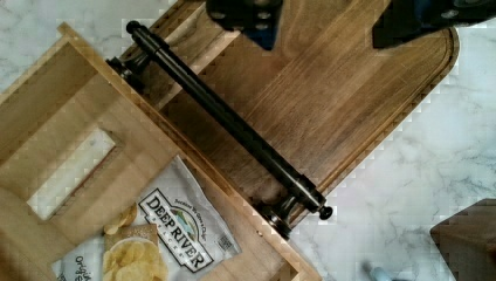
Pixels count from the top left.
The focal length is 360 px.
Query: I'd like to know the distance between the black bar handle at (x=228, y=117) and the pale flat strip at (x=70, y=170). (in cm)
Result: 18.5
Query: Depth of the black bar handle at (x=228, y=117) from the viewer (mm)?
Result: 383
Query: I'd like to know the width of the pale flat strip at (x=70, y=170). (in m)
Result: 0.030
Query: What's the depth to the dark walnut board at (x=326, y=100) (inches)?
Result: 17.8
